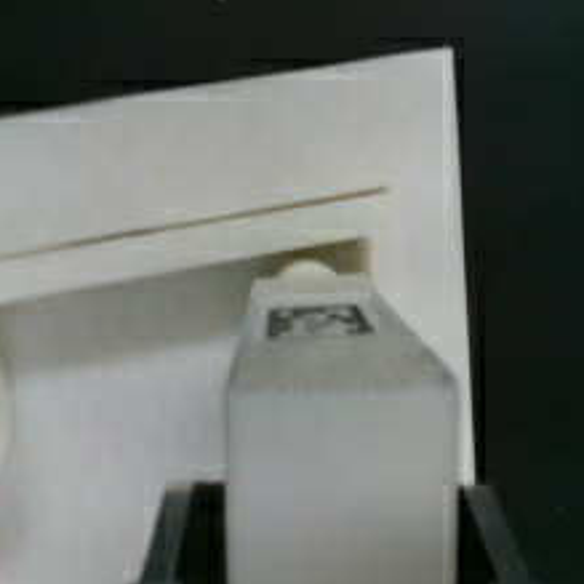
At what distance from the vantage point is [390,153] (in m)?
0.118

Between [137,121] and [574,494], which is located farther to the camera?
[574,494]

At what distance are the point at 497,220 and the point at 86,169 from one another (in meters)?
0.133

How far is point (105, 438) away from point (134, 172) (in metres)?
0.057

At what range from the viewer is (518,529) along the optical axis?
0.153 meters

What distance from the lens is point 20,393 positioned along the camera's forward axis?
142 mm

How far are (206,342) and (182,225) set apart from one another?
3.3cm

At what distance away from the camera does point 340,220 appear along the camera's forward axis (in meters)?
0.119

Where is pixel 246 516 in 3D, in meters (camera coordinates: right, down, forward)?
(-0.007, 0.018, 0.061)

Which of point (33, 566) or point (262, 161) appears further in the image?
point (33, 566)

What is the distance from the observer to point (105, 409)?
0.469ft

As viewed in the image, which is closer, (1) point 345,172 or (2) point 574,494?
(1) point 345,172

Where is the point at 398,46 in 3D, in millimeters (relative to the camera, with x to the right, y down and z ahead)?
(37, -48, 146)

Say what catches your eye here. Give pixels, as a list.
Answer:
- leg (337, 422)

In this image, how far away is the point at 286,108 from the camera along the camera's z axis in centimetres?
11.6

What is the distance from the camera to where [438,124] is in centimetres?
11.8

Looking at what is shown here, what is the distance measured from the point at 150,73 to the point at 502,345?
134 millimetres

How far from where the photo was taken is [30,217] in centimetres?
11.7
